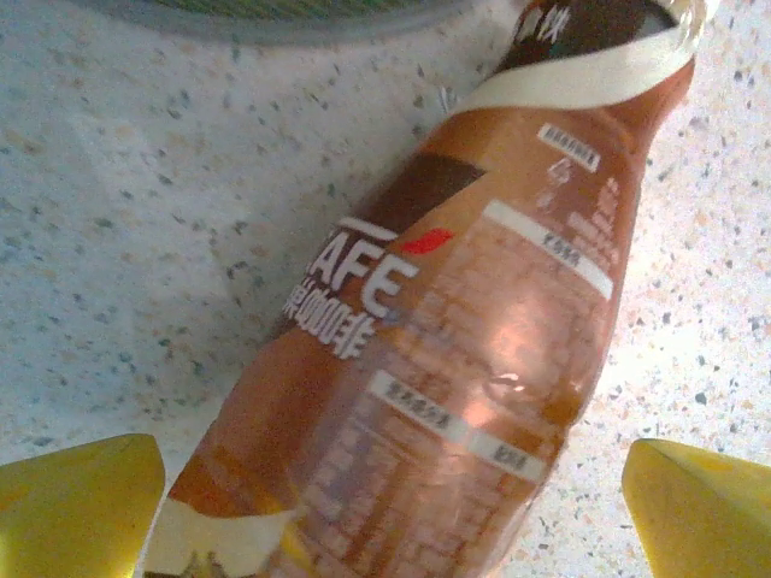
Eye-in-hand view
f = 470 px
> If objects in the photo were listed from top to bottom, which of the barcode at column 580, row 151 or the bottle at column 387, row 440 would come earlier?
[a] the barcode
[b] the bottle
a
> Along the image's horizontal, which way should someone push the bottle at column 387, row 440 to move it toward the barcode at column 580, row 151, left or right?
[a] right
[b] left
a
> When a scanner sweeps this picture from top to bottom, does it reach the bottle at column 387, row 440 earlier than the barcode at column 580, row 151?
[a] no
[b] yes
a
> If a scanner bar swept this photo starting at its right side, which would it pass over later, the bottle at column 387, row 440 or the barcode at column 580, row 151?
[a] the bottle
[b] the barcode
a
